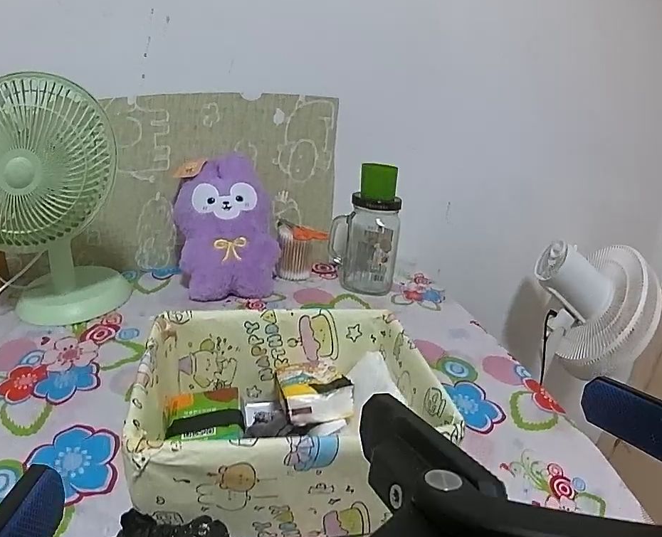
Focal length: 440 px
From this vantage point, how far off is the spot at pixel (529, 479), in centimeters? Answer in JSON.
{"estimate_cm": 32.6}
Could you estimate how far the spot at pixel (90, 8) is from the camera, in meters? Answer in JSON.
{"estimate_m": 0.515}
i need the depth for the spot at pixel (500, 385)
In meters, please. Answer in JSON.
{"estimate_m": 0.461}
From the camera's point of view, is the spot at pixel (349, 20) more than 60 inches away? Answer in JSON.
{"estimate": false}
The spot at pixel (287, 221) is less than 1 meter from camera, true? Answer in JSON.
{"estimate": true}
